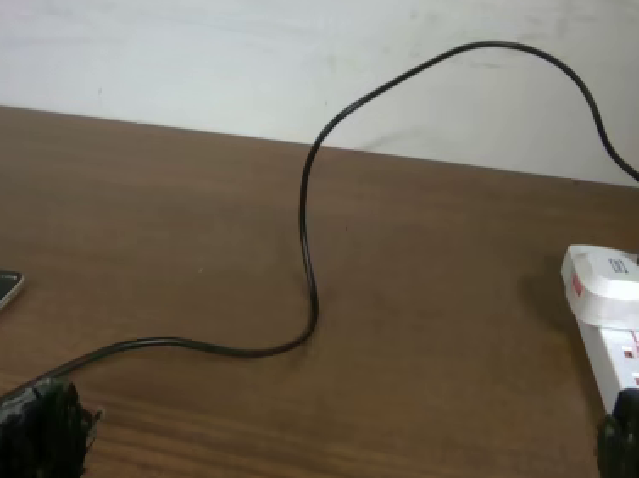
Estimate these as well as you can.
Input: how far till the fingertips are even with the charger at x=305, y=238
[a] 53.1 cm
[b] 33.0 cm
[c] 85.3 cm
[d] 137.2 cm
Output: b
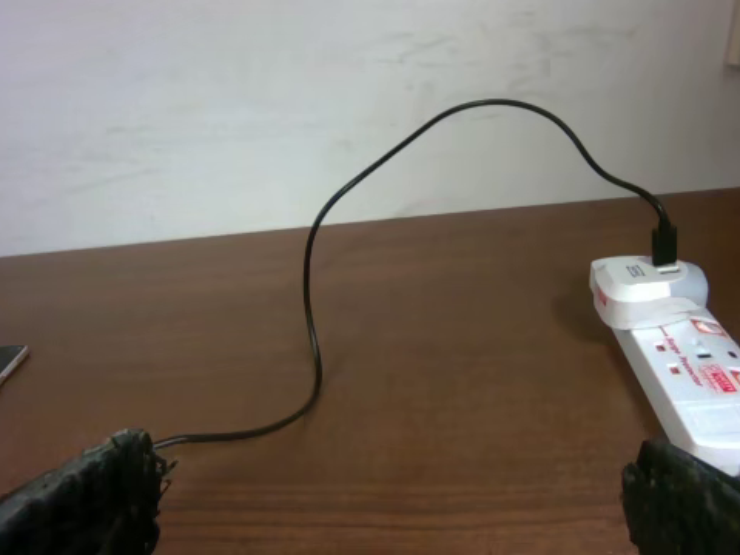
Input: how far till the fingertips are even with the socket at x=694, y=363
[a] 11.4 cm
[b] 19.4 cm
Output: b
